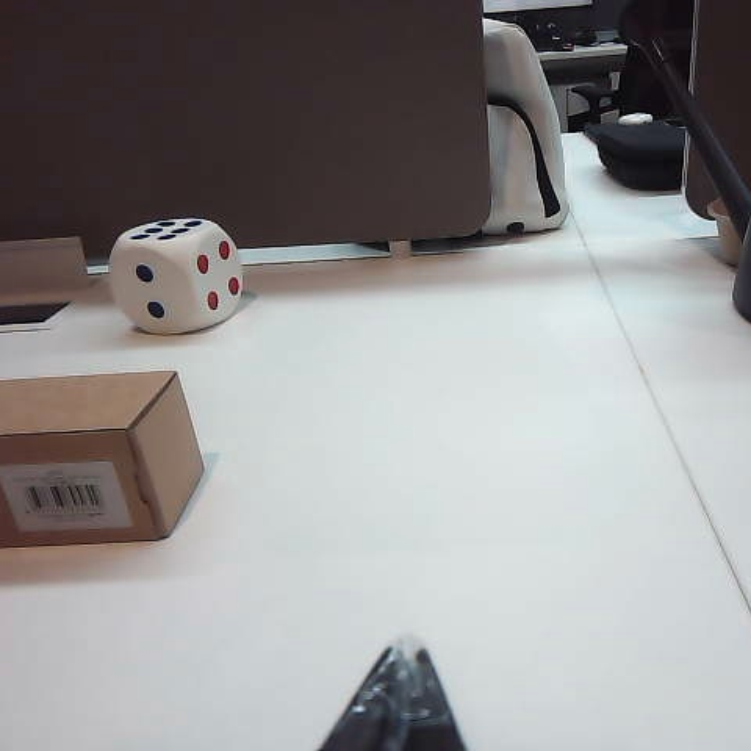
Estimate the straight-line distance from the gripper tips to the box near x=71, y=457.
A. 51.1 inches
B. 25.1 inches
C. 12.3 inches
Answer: C
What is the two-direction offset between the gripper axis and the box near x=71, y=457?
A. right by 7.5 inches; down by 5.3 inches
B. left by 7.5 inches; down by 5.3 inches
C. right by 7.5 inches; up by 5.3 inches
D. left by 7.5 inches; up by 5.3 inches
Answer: B
